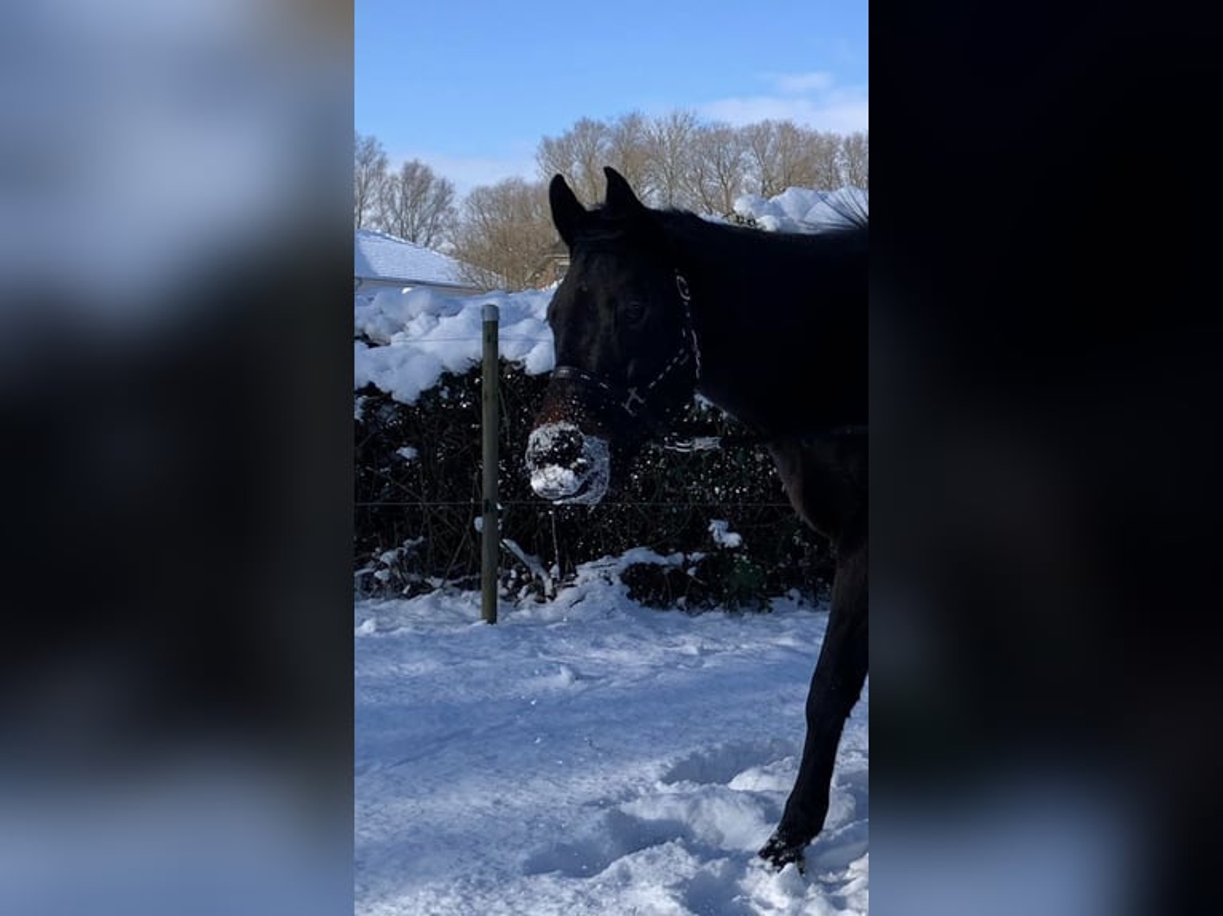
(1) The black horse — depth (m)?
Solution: 4.30m from the camera.
